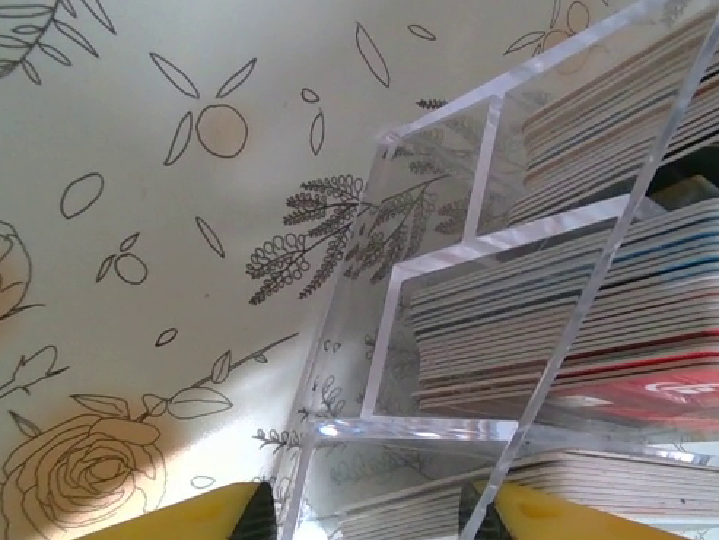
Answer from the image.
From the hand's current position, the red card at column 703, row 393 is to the right.
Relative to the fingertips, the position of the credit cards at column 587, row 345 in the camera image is higher.
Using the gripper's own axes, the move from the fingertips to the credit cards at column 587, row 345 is 29 millimetres right, 33 millimetres up and 3 millimetres back.
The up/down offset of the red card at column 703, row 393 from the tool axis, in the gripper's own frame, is 25 millimetres up.
